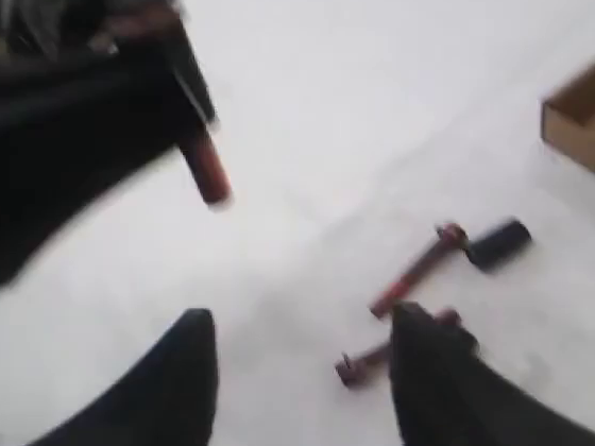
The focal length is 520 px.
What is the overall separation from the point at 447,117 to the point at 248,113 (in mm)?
170

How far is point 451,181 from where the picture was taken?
348 millimetres

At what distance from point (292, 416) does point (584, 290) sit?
17.3cm

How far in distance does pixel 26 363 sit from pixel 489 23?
0.44m

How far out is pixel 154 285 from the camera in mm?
375

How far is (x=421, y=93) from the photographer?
0.40 meters

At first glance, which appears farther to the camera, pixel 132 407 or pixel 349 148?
pixel 349 148

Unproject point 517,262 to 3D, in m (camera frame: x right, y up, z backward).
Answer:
(0.128, -0.023, -0.304)

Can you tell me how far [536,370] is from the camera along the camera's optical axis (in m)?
0.27

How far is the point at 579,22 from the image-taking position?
0.39 meters

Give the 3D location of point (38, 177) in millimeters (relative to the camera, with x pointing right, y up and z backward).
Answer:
(-63, 11, -128)

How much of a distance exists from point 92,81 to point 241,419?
0.23 metres

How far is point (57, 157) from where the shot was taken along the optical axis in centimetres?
12.7

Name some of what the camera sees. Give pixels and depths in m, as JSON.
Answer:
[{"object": "loose black sleeve", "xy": [499, 242], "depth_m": 0.297}, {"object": "bare copper bolt", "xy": [414, 274], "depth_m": 0.310}]

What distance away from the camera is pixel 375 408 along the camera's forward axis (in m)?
0.28

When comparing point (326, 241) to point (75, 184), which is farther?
point (326, 241)

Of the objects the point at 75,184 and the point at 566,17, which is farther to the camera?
the point at 566,17

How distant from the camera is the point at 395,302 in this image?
30.9 centimetres
